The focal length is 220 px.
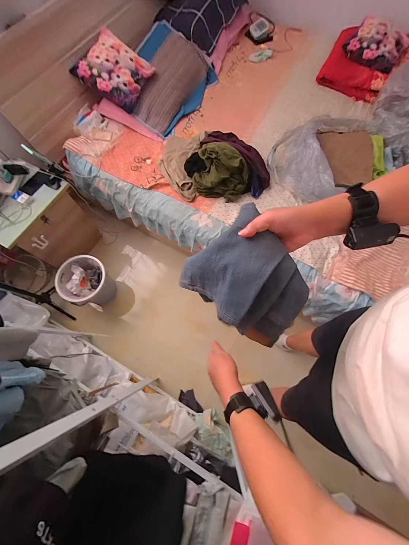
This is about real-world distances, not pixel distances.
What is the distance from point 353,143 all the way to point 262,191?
0.494 m

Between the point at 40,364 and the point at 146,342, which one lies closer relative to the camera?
the point at 40,364

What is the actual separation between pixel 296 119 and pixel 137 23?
3.226 ft

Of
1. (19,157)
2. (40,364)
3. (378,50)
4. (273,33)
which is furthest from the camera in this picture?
(273,33)

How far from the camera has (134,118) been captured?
1180 millimetres

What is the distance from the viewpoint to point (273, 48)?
134.3 centimetres

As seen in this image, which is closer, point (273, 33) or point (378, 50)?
point (378, 50)

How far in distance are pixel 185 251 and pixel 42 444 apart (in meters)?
1.218

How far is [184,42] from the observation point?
3.912 ft

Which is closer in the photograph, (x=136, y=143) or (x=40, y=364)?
(x=40, y=364)

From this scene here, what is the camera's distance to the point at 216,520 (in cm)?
56.9

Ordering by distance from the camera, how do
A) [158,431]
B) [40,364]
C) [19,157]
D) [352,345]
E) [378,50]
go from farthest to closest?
[378,50] > [19,157] > [158,431] > [40,364] > [352,345]

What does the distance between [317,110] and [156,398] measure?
5.861ft

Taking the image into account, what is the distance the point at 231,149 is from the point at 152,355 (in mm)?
1195

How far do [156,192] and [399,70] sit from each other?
1.381 metres

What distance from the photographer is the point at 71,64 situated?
1031 mm

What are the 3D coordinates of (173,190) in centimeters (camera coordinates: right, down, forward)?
(-16.1, -42.2, 112.6)

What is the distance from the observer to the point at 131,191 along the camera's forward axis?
3.694 ft

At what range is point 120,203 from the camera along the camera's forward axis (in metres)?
1.185

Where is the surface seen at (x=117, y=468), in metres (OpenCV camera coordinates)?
(-0.221, 0.498, 0.555)

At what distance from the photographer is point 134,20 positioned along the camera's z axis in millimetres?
1135

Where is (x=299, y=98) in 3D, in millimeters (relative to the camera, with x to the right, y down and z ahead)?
(560, -1020, 1283)

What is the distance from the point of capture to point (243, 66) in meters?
1.321
